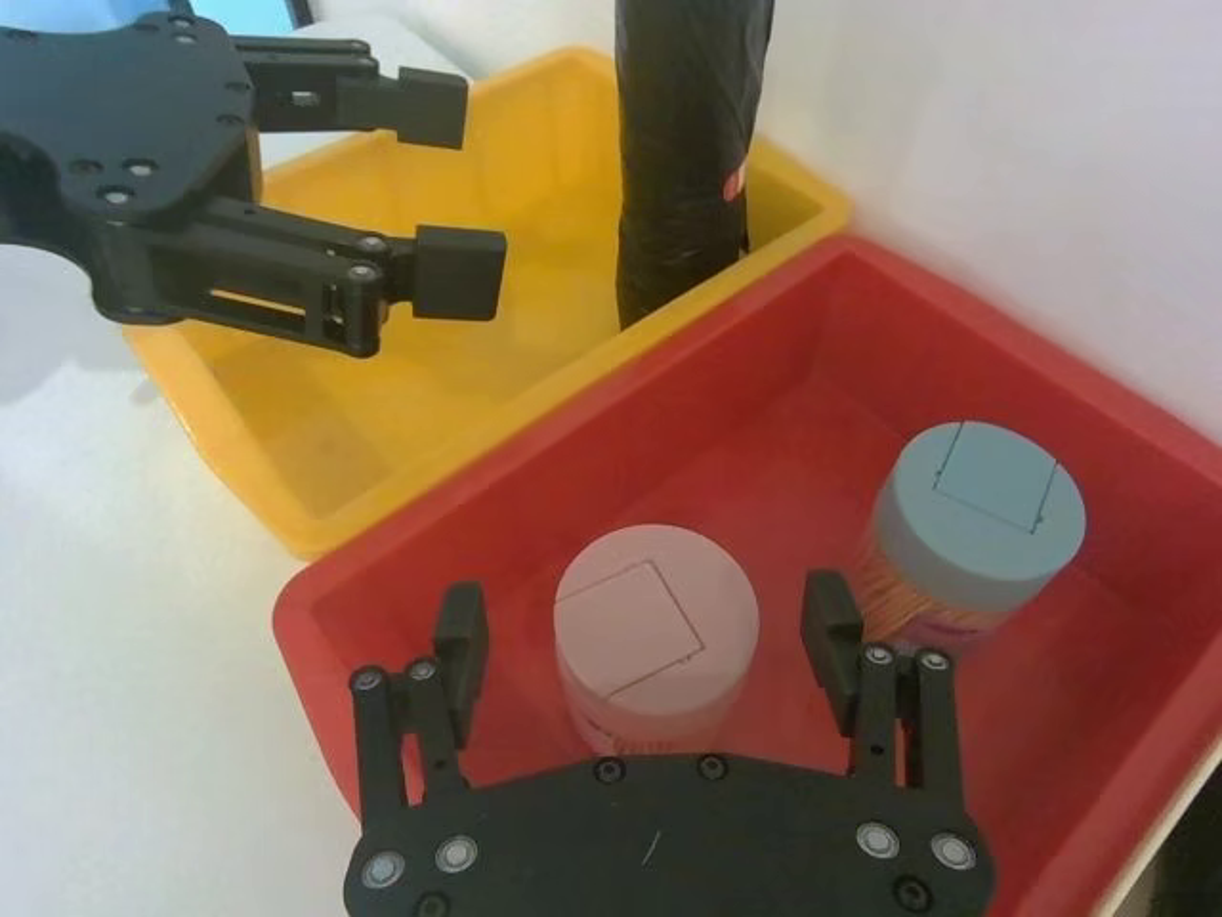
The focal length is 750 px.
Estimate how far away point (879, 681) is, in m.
0.145
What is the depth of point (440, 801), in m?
0.111
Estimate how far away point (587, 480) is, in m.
0.256
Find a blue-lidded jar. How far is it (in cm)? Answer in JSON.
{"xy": [978, 526], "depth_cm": 19.2}
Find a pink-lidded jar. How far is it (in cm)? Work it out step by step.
Pixel: (653, 633)
Edges: (656, 524), (656, 740)
Apparent span = 740 - 524 = 216 px
Real span ~ 5.2 cm
Distance = focal length * real span / apparent span = 750 * 5.2 / 216 = 18.1 cm
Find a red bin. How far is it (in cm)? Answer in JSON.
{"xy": [384, 575], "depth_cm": 21.1}
